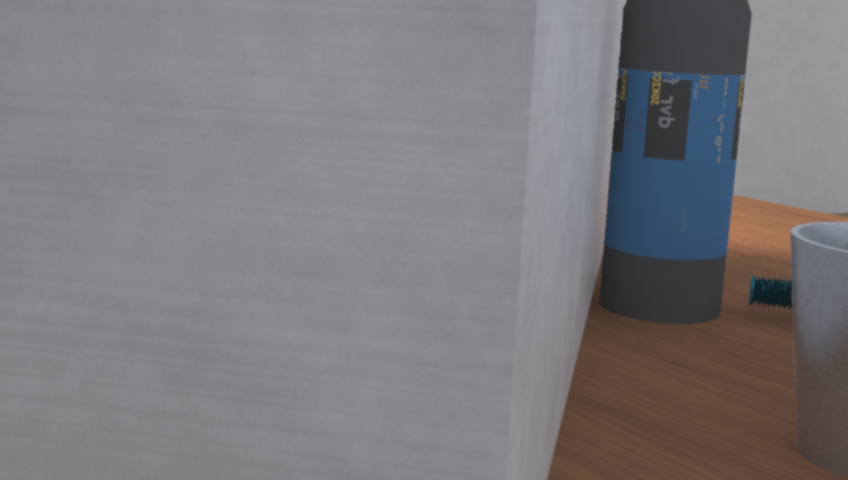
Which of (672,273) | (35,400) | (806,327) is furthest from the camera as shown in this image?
(672,273)

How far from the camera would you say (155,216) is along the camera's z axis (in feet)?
0.949

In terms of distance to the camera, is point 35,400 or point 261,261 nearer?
point 261,261

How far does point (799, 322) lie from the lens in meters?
0.467

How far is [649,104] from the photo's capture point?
659 millimetres

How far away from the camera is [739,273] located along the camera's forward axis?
82.2 cm

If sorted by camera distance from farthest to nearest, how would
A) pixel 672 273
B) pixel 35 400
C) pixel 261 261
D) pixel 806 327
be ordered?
pixel 672 273 > pixel 806 327 > pixel 35 400 > pixel 261 261

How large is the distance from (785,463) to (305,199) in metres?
0.283

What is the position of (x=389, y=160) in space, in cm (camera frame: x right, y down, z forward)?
(-0.8, -1.9, 27.4)

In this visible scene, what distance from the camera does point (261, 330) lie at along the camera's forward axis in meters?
0.289

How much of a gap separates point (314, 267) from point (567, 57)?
0.411 feet

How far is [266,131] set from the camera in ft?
0.915

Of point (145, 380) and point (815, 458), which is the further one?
point (815, 458)

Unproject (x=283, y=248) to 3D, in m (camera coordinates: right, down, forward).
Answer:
(-0.036, 0.002, 0.284)

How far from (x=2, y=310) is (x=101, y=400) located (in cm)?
3.6

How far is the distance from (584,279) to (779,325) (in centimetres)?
15.4

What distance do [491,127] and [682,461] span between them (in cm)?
25.1

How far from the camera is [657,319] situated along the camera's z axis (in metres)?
0.678

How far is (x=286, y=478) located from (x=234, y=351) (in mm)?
37

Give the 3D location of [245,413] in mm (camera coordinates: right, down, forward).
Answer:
(-47, 46, 295)

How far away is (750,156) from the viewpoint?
4.975 m

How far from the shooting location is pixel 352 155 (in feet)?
0.904

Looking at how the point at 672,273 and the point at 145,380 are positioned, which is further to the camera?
the point at 672,273
